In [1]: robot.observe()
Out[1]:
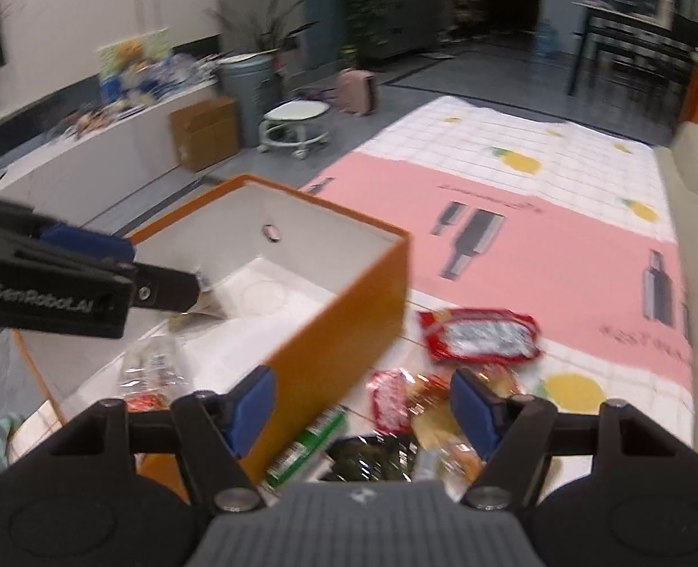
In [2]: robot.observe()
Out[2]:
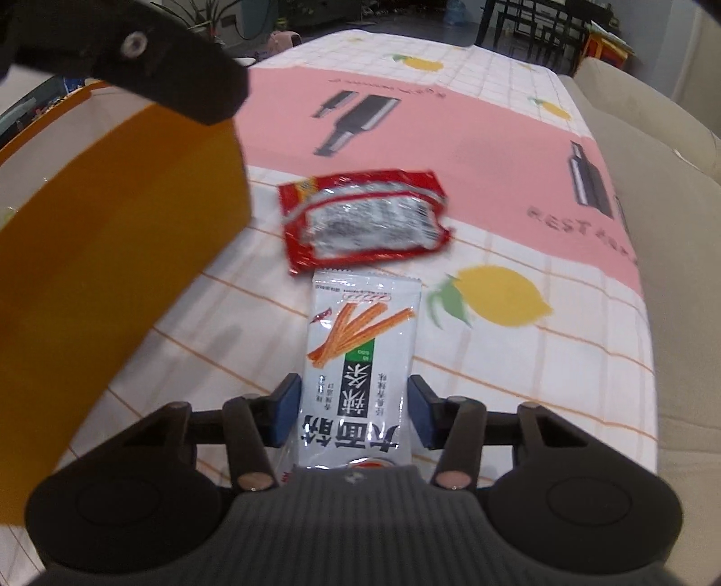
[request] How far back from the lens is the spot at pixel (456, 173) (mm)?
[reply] 275 mm.
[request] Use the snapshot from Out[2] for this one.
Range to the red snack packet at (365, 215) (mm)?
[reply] 197 mm.
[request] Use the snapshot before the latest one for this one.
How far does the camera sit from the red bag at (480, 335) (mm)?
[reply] 367 mm.
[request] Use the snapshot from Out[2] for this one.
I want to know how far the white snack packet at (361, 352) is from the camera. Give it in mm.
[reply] 146 mm.
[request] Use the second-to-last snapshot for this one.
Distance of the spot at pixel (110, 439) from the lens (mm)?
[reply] 69 mm.
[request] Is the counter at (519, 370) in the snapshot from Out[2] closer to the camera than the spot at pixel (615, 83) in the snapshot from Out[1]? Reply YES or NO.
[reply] YES.
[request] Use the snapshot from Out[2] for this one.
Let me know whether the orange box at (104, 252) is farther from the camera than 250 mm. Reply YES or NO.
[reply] NO.
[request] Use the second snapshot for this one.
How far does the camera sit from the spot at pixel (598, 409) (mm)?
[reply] 154 mm.
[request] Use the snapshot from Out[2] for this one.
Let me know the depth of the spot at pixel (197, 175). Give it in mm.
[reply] 165 mm.
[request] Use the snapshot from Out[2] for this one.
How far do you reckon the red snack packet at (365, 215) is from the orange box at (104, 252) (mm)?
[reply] 147 mm.
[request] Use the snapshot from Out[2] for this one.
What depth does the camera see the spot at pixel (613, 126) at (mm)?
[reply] 438 mm.
